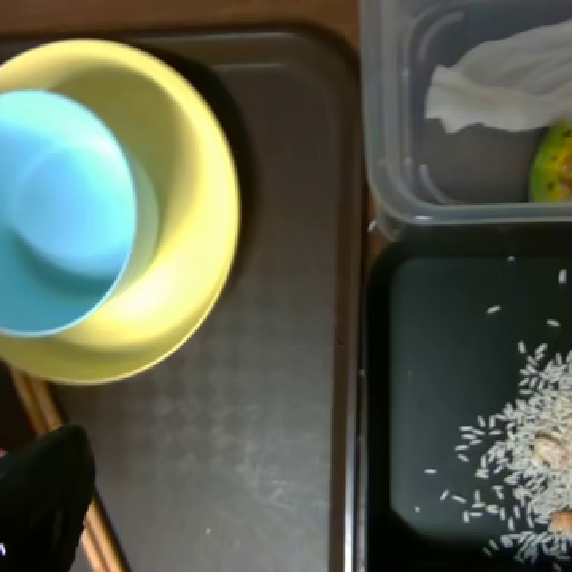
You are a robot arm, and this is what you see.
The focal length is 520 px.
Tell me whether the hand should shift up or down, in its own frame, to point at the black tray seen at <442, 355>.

Down

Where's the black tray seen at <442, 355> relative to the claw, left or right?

Right

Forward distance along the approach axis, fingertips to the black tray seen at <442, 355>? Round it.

6 inches

